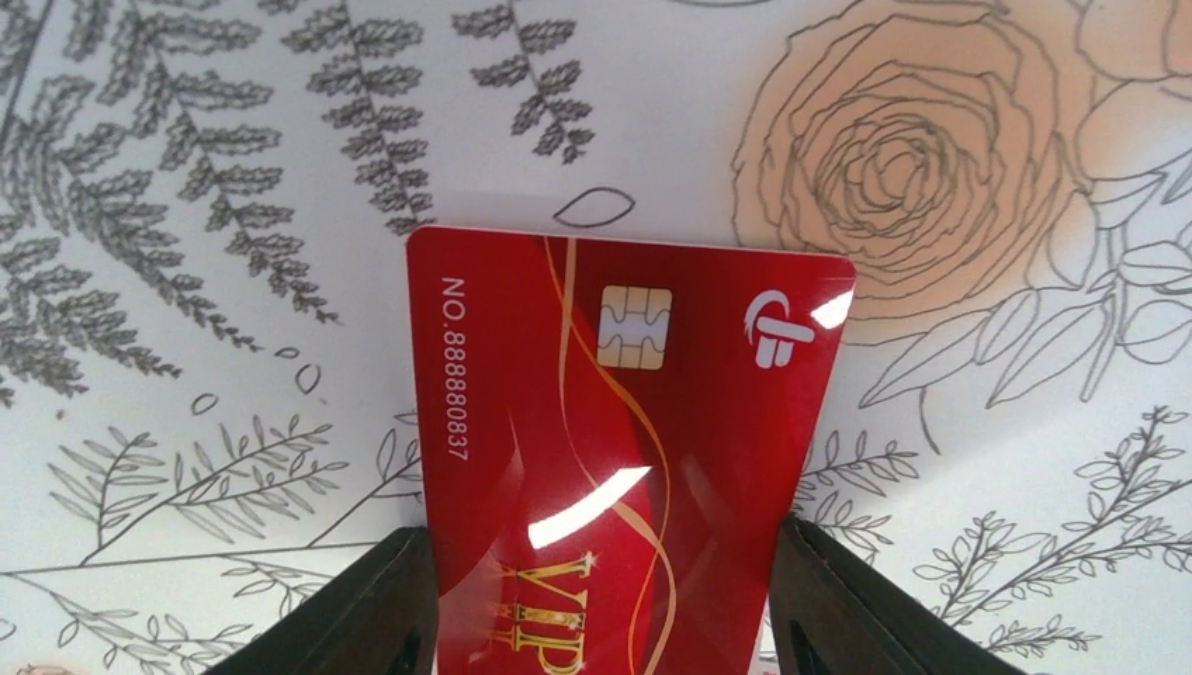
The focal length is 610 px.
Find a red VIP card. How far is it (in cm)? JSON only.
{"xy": [623, 362], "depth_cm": 7.9}
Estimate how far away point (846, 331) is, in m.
0.078
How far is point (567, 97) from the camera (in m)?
0.066
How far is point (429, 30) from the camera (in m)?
0.063
